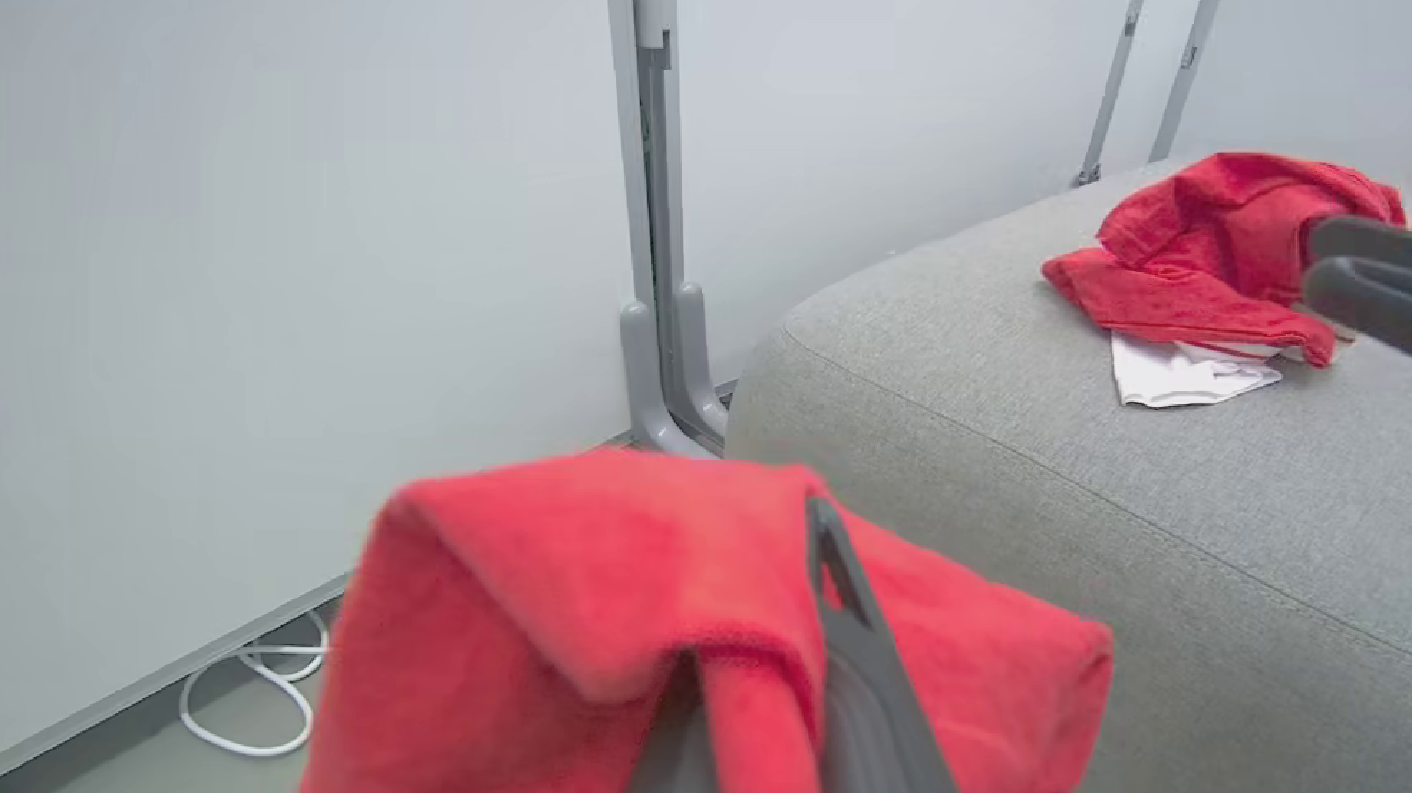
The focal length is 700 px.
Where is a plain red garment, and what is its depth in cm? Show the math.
Position in the image: (1188, 277)
Opposite edges: (1208, 345), (1238, 154)
Apparent size = sqrt((1238 - 1208)**2 + (345 - 154)**2) = 193 px
Actual size ~ 12.5 cm
Distance from the camera = focal length * actual size / apparent size = 700 * 12.5 / 193 = 45.3 cm
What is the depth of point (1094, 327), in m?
0.50
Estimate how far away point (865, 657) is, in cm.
7.4
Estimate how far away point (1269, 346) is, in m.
0.43
